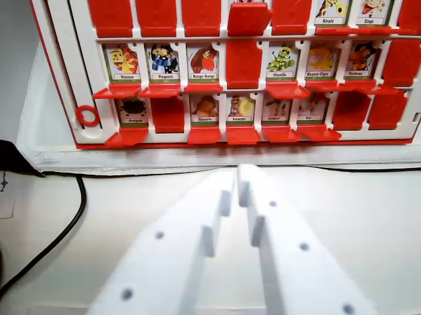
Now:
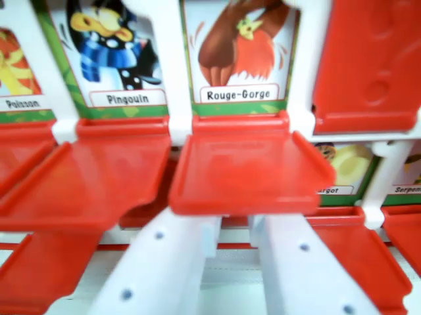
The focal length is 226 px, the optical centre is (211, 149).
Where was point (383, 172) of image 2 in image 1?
[256, 107]
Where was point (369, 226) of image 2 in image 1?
[256, 130]
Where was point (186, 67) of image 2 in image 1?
[186, 66]
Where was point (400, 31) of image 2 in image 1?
[245, 56]
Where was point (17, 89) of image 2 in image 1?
[127, 71]
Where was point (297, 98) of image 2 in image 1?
[221, 77]
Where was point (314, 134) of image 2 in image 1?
[227, 88]
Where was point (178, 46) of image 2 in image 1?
[184, 59]
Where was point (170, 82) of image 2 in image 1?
[181, 71]
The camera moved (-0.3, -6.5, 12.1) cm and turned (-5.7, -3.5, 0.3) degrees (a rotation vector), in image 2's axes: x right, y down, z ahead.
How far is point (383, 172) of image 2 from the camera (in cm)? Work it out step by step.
Same point in image 1: (256, 107)
Lens distortion: small
Without the rotation = (256, 107) rotated by (5.7, 3.5, -0.3) degrees = (272, 82)
Shift in x = 272 - 383 = -111 px
Pixels from centre = 272 - 211 = 61 px
Depth = (focal length * move right - pixels from centre * move ahead) / shift = (226 * (-0.3) - 61 * 12.1) / (-111) = (-67.8 - 738.1) / (-111) = -805.9 / (-111) = 7.3 cm
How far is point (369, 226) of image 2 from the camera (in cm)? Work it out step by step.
Same point in image 1: (256, 130)
Lens distortion: small
Without the rotation = (256, 130) rotated by (5.7, 3.5, -0.3) degrees = (271, 106)
Shift in y = 106 - 226 = -120 px
Pixels from centre = 106 - 149 = -43 px
Depth = (focal length * move down - pixels from centre * move ahead) / shift = (226 * (-6.5) - (-43) * 12.1) / (-120) = (-1469 - (-520.3)) / (-120) = -948.7 / (-120) = 7.9 cm
